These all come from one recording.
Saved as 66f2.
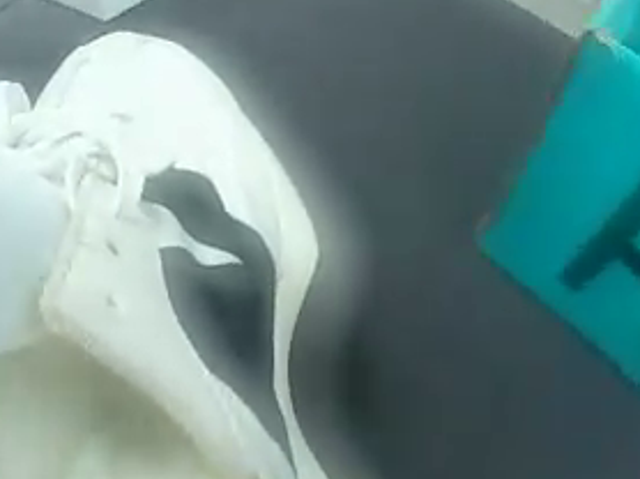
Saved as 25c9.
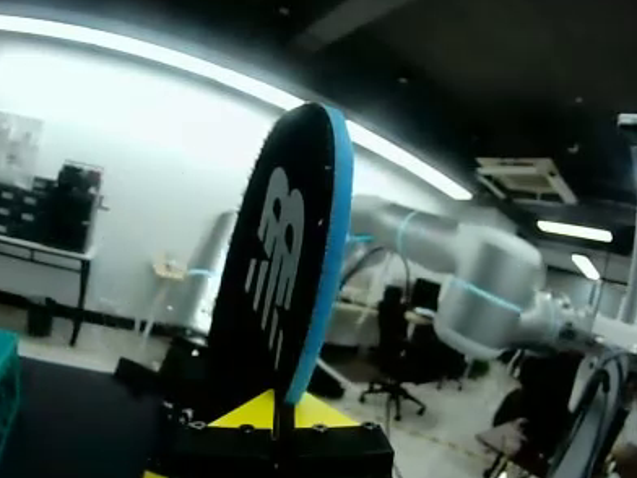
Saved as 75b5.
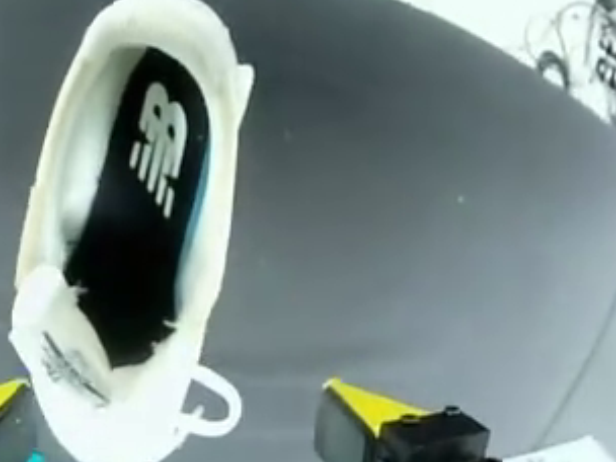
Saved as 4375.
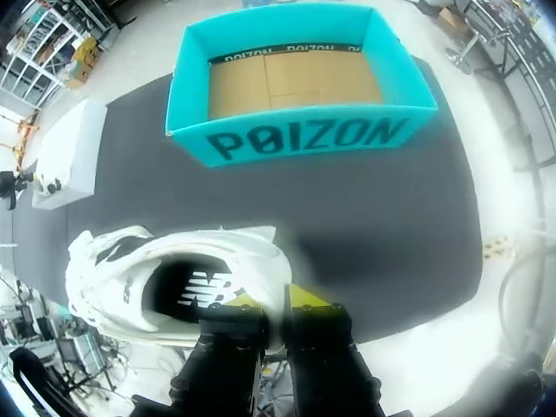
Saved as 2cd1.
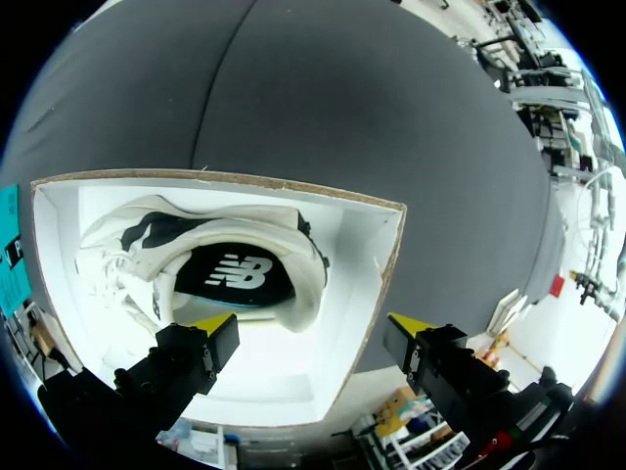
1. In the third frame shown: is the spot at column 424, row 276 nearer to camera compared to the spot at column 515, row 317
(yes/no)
yes
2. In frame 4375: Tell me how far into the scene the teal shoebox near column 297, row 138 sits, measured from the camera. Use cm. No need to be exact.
32
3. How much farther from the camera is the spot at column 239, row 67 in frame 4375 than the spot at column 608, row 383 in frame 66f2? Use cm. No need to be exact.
18
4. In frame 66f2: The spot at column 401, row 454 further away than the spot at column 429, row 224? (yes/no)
no
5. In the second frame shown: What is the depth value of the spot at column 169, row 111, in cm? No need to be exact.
274
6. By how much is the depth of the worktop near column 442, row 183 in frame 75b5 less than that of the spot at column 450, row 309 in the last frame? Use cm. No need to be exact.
6
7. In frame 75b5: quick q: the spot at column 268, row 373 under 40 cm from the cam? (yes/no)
yes
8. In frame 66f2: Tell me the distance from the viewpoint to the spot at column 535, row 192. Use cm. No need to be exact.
22
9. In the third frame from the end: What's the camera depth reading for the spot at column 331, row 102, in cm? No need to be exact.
25
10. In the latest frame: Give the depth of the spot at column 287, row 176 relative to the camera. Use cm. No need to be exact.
21
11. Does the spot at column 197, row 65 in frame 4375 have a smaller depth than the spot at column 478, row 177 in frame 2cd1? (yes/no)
no
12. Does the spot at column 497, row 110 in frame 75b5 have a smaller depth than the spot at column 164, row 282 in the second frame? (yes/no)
yes
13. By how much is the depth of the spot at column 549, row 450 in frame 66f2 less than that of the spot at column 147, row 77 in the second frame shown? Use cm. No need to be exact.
237
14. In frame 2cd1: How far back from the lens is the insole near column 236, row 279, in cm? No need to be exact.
17
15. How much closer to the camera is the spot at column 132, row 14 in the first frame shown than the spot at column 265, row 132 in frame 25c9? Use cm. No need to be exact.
285
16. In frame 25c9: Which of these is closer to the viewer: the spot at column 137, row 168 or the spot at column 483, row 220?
spot at column 137, row 168
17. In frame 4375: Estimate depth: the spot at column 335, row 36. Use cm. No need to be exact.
36
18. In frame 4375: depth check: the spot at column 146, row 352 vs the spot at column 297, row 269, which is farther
spot at column 146, row 352
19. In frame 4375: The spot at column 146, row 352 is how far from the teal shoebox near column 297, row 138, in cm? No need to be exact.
180
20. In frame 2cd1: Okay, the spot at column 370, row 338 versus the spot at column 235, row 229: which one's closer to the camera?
spot at column 235, row 229
